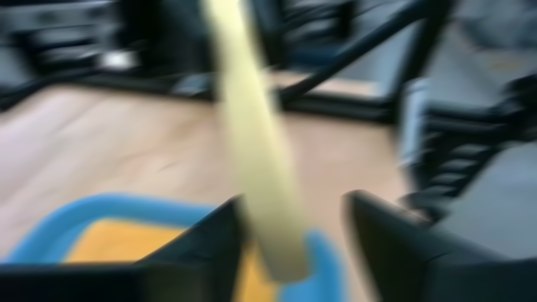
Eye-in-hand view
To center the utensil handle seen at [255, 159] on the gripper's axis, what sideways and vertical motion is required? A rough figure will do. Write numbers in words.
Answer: Left fifteen millimetres, up twenty-four millimetres.
